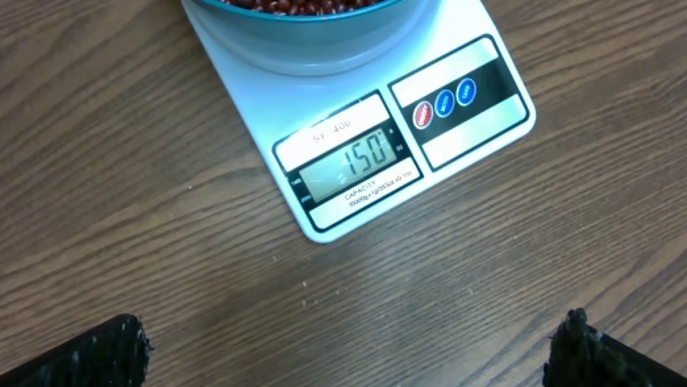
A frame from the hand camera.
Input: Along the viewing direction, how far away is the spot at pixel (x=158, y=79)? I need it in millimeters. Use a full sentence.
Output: Relative to the camera, the spot at pixel (x=158, y=79) sits at a depth of 256 millimeters.
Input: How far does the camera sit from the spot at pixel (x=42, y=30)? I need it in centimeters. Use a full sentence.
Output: The depth of the spot at pixel (x=42, y=30) is 25.6 centimeters.
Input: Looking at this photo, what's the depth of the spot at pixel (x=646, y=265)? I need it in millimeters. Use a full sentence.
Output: Looking through the camera, the spot at pixel (x=646, y=265) is about 254 millimeters away.
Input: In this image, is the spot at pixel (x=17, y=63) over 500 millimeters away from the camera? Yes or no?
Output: no
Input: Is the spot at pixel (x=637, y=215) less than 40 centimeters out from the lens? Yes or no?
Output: yes
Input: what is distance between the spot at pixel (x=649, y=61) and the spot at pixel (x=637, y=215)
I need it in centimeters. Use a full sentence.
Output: From the spot at pixel (x=649, y=61) to the spot at pixel (x=637, y=215) it is 9.9 centimeters.
